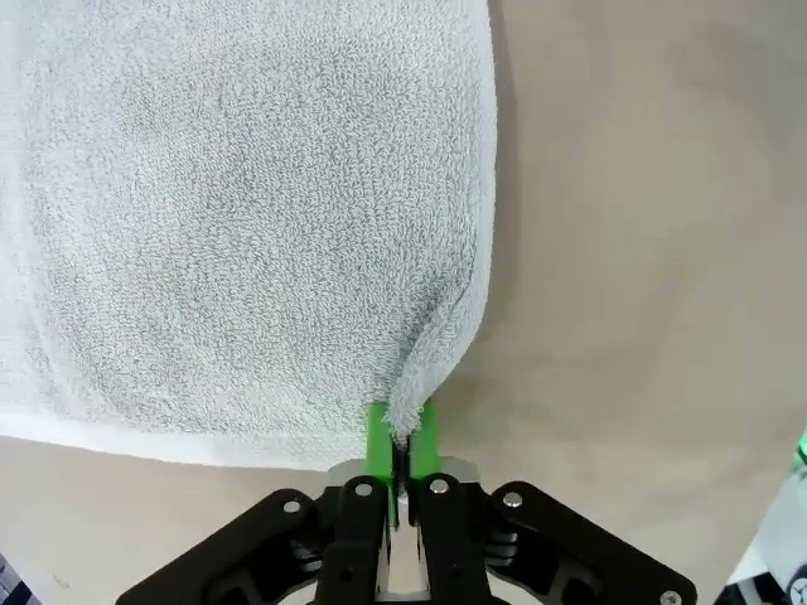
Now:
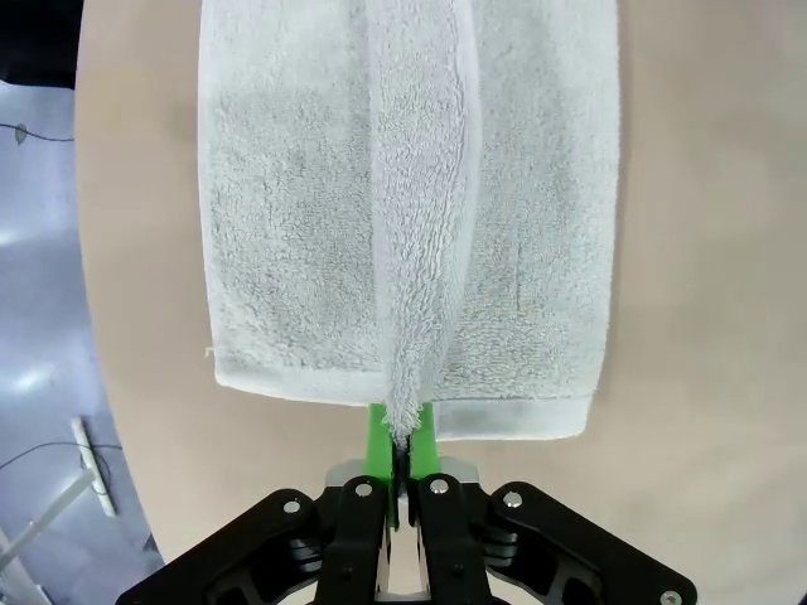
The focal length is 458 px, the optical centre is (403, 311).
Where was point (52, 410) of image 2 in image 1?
hidden
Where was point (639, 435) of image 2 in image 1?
[233, 498]
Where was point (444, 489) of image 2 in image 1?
on the gripper
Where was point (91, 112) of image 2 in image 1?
out of view
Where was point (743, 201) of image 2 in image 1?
[251, 187]
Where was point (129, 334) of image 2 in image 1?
out of view
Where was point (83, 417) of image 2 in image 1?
hidden
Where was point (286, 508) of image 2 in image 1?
on the gripper
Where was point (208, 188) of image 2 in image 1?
out of view
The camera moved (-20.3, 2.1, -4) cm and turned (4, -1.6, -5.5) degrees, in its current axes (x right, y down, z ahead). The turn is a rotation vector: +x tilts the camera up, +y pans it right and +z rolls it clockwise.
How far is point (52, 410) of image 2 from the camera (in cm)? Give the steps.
Same point in image 1: hidden, so can't triangulate
Estimated depth ~ 147.1 cm
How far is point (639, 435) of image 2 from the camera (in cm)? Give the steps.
Same point in image 1: (233, 498)
Lens distortion: too large to triangulate
Estimated depth ~ 21.6 cm
